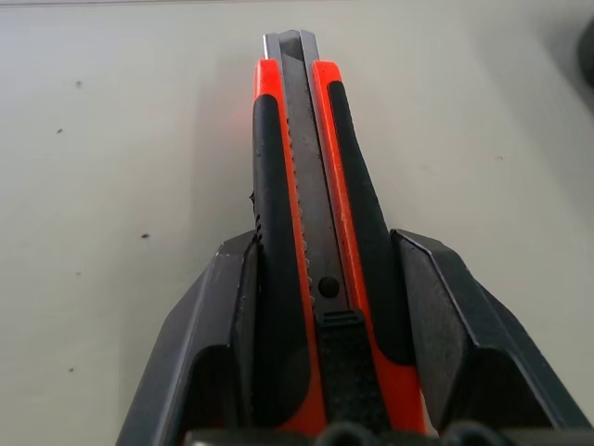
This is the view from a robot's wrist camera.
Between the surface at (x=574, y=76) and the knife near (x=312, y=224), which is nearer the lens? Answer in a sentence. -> Looking at the knife near (x=312, y=224) and the surface at (x=574, y=76), the camera sits closer to the knife near (x=312, y=224).
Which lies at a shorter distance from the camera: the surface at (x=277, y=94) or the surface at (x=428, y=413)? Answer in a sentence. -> Of the surface at (x=428, y=413) and the surface at (x=277, y=94), the one nearer the lens is the surface at (x=428, y=413).
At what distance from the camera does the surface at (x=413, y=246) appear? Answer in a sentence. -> The z-distance from the camera to the surface at (x=413, y=246) is 7.9 cm.
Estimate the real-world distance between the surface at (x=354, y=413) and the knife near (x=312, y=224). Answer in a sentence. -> Between the surface at (x=354, y=413) and the knife near (x=312, y=224), the distance is 4.3 cm.
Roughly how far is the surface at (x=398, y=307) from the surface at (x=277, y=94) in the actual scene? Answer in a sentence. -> The straight-line distance between the surface at (x=398, y=307) and the surface at (x=277, y=94) is 6.8 cm.
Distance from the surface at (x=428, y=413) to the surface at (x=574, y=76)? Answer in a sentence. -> As the crow flies, the surface at (x=574, y=76) to the surface at (x=428, y=413) is 16.0 cm.
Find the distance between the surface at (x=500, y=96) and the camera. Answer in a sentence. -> From the lens, the surface at (x=500, y=96) is about 14.5 cm away.
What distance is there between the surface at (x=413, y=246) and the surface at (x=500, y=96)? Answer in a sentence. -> The vector from the surface at (x=413, y=246) to the surface at (x=500, y=96) has a length of 10.4 cm.
